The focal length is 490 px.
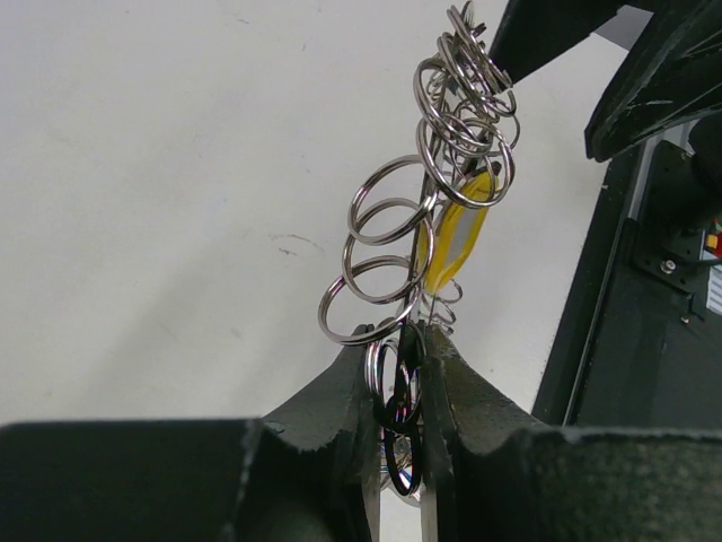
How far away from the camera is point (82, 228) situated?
0.390 m

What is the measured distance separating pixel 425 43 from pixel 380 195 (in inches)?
9.03

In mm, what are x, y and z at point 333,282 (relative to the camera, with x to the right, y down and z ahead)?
(-21, 10, 401)

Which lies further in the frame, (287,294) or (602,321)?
(602,321)

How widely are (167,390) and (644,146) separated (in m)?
0.566

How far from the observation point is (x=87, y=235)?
38.8 centimetres

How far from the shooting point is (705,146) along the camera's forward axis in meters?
0.415

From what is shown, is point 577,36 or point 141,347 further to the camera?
point 141,347

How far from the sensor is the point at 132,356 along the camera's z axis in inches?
13.85

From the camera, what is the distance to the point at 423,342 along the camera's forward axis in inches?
4.81

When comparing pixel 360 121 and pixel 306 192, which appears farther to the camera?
pixel 360 121

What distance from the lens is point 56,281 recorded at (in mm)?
368

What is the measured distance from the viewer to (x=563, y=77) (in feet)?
1.885

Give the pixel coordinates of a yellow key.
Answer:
(457, 237)

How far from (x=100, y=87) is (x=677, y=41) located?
458mm

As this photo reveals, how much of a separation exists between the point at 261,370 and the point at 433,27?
447 mm

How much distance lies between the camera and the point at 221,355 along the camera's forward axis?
361 mm

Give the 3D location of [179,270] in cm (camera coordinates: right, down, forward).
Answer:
(-13.6, 0.0, 38.6)
